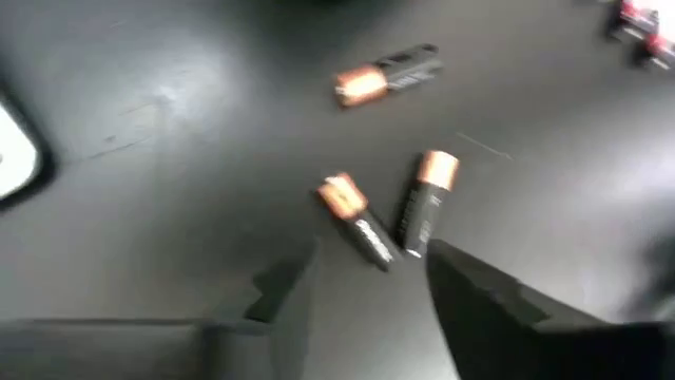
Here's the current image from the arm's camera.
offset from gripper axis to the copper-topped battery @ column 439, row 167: 3.9 centimetres right and 0.9 centimetres up
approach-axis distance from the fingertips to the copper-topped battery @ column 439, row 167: 7.0 centimetres
